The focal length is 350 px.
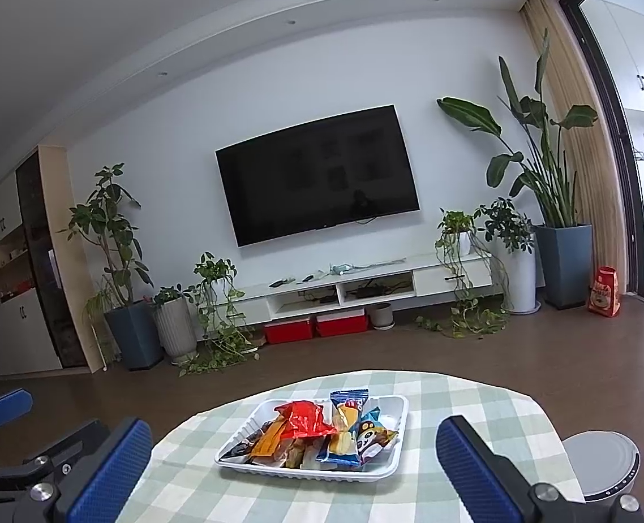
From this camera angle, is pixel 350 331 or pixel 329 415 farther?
pixel 350 331

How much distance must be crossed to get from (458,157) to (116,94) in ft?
9.228

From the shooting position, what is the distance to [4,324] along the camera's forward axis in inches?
111.48

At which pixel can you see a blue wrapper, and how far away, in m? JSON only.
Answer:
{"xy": [348, 398], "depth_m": 0.482}

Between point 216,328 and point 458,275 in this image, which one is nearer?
point 458,275

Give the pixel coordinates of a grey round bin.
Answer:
(603,465)

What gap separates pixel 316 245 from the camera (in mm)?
2538

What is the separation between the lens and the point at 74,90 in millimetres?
2317

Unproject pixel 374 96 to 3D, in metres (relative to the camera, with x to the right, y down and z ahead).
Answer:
(0.403, -1.233, 2.347)

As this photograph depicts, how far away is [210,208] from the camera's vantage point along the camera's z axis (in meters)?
2.615

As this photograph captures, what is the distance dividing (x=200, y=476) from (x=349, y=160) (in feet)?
7.378

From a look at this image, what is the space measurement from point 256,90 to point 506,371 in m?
2.516

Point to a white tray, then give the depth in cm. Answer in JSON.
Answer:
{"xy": [383, 469], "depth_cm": 39.4}

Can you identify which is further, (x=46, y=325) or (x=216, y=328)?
(x=46, y=325)

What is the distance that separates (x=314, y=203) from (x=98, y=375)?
94.05 inches

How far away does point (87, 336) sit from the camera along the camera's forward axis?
2.681 metres

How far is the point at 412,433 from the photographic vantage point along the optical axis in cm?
47.6

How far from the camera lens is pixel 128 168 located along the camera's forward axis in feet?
8.813

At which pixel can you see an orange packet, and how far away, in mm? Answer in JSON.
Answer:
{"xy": [272, 439], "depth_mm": 455}

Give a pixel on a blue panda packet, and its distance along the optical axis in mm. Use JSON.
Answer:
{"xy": [368, 433], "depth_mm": 434}

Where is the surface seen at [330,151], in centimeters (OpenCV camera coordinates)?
(7.1, -78.8, 239.8)

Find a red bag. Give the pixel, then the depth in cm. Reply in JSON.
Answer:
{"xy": [300, 418], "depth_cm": 43.4}

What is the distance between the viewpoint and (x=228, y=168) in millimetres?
2507
